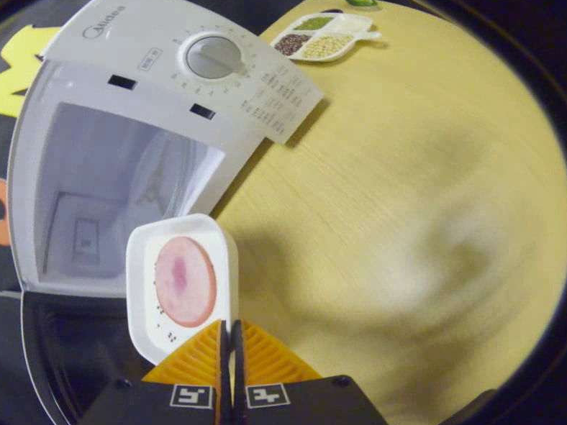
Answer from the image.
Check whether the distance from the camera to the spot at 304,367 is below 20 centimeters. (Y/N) Y.
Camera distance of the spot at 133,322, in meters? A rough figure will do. ~0.18 meters.
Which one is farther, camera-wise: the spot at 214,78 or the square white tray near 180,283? The square white tray near 180,283.
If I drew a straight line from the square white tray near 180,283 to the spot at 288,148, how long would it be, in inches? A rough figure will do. ~8 inches.
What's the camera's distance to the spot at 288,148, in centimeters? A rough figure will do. ~25 centimeters.
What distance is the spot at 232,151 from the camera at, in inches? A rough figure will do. ~9 inches.
